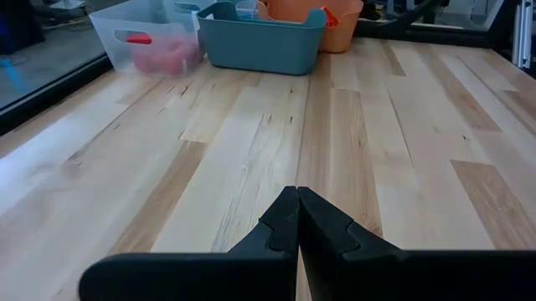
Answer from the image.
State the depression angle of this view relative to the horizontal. 39°.
